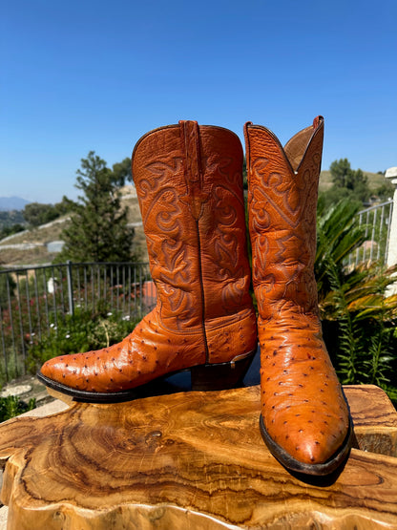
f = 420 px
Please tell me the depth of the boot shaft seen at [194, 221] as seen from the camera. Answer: 513 millimetres
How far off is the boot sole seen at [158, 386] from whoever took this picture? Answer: 594 millimetres
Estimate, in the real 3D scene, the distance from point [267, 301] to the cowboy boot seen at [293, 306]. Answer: 33 millimetres
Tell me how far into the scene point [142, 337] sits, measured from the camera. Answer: 548 millimetres
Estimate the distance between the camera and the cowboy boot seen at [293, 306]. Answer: 524 millimetres
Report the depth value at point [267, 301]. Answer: 535 millimetres
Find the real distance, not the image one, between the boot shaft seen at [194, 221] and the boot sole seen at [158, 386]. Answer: 245 millimetres
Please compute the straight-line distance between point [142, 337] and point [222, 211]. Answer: 194 millimetres
